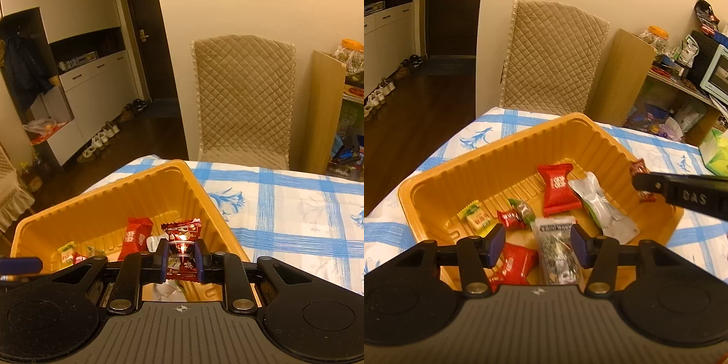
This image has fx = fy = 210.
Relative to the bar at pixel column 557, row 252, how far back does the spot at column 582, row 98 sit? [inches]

30.6 in

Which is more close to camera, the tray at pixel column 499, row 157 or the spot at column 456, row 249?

the spot at column 456, row 249

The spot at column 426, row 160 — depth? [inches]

10.9 in

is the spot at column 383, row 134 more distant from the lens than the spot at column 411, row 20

no

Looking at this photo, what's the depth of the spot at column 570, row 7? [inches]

25.6 in

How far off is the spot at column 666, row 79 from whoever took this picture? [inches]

27.9 in

